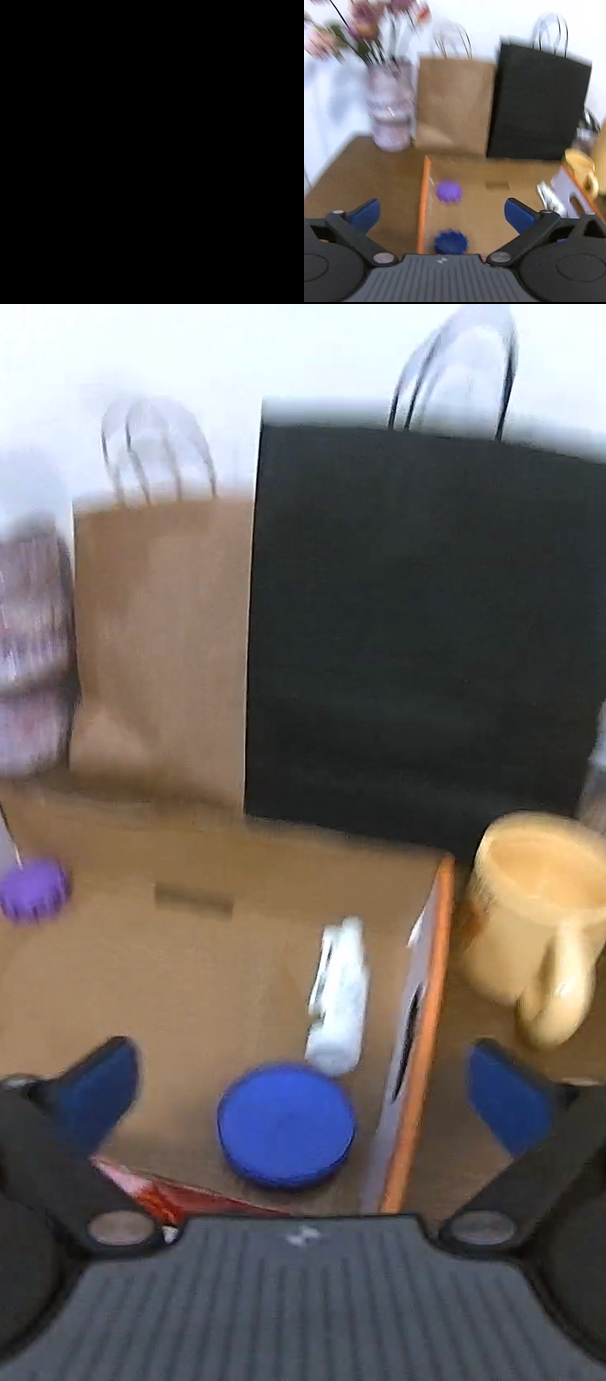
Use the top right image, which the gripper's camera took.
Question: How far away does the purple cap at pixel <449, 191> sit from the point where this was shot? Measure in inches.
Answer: 16.0 in

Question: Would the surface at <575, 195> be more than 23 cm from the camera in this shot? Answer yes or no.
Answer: Yes

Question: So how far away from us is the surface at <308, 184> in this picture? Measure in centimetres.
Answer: 77.8 cm

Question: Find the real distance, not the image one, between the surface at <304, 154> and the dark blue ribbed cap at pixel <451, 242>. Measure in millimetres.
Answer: 782 mm

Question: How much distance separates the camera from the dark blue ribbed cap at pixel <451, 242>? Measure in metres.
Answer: 0.300 m

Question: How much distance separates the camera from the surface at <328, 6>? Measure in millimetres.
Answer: 402 mm

